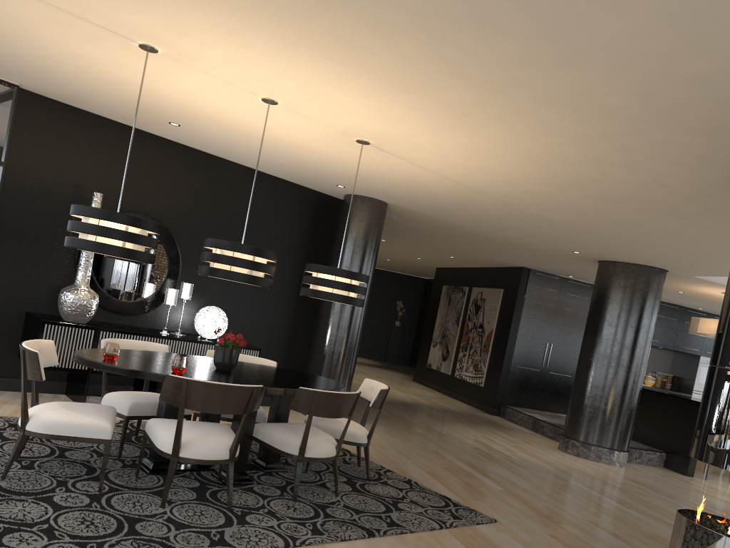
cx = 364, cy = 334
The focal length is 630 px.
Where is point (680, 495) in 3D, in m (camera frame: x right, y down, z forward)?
(3.71, 1.89, 7.39)

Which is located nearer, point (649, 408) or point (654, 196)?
point (654, 196)

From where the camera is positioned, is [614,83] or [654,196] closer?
[614,83]

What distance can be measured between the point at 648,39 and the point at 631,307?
6.38 m

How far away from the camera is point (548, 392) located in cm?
1170

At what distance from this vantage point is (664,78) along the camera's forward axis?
2950mm

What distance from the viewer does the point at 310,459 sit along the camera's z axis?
438 cm

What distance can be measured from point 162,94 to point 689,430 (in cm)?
811

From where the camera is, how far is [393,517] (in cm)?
440

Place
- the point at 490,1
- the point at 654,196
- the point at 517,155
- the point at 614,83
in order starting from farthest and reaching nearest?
the point at 654,196
the point at 517,155
the point at 614,83
the point at 490,1

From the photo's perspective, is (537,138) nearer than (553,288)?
Yes

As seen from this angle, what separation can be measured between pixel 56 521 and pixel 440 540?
2.32 m

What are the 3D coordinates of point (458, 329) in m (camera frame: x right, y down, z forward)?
(1.96, -0.11, 13.16)

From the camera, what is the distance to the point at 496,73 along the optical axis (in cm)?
328

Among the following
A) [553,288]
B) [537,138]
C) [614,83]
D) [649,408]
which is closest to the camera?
[614,83]

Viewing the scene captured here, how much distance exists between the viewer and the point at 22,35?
13.7 ft

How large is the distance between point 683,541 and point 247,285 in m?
5.17

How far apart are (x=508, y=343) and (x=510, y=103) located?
316 inches

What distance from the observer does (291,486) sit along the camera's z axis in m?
4.66

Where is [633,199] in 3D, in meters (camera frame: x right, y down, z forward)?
(2.23, -1.12, 5.22)

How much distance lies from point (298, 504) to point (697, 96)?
131 inches

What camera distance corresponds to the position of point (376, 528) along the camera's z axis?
13.5ft

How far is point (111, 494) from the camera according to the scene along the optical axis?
12.4ft
